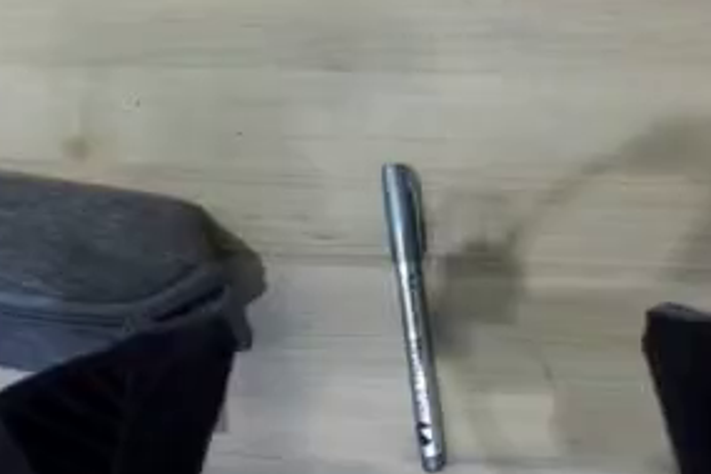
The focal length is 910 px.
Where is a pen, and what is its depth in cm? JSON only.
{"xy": [402, 185], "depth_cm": 41.1}
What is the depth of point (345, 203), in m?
0.425
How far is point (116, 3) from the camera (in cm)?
43.8
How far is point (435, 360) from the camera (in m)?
0.423
